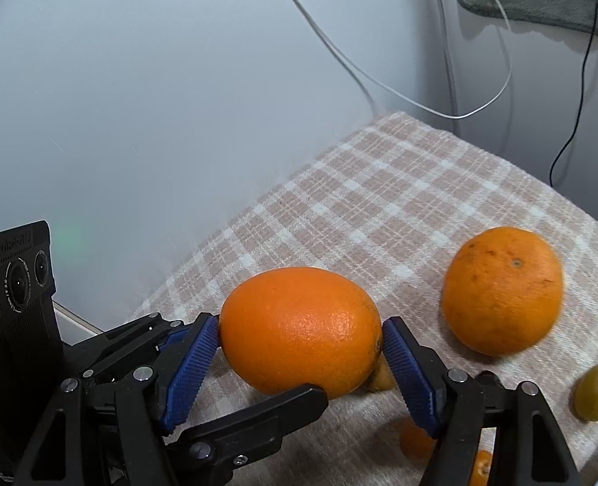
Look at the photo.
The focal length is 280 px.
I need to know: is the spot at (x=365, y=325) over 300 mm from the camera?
no

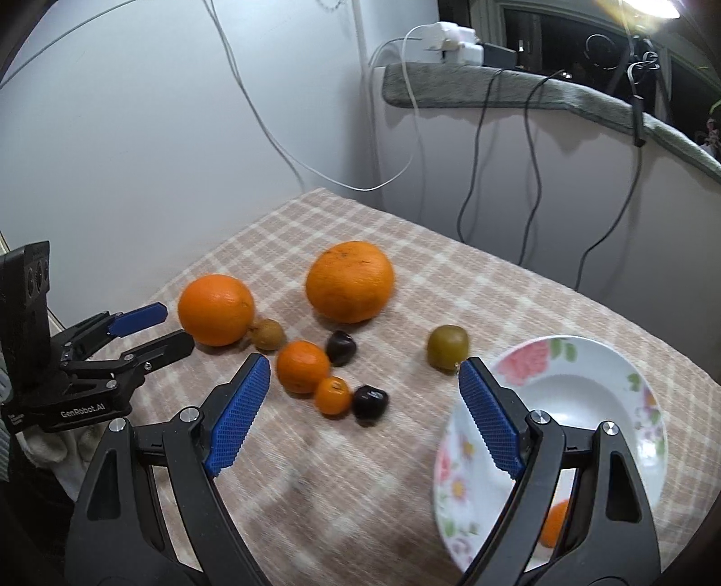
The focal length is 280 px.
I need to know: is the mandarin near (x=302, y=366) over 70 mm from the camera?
yes

